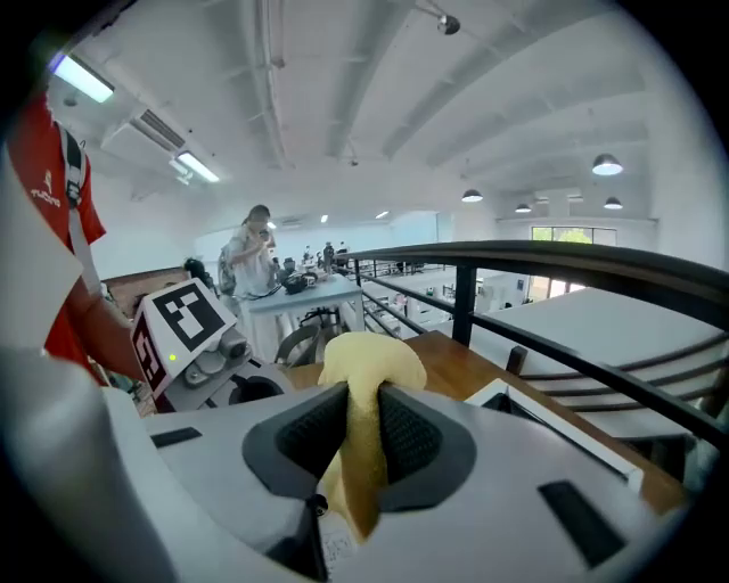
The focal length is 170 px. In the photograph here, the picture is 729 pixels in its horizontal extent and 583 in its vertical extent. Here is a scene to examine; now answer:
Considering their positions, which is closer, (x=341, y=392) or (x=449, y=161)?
(x=341, y=392)

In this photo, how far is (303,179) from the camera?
3814 millimetres

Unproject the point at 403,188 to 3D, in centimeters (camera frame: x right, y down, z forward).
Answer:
(117.6, -313.4, 441.2)

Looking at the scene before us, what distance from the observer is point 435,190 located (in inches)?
176.71

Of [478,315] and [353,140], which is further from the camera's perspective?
[353,140]

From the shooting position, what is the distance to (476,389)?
0.284 meters

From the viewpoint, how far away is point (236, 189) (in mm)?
3355

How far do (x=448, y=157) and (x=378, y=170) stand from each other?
1.968 metres

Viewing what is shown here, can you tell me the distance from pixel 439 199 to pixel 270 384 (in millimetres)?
5926

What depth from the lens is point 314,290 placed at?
1.314 meters

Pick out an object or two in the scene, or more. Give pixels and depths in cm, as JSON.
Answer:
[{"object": "cloth", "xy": [367, 366], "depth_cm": 10.5}]

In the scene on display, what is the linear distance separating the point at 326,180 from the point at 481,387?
5.063 m

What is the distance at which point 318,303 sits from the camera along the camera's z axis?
3.755ft

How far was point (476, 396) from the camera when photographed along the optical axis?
191 mm

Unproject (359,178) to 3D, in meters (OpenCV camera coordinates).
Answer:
(-0.103, -3.224, 4.119)

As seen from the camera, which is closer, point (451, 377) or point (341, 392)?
point (341, 392)

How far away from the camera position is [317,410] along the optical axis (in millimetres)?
72

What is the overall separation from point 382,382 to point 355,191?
16.673 ft
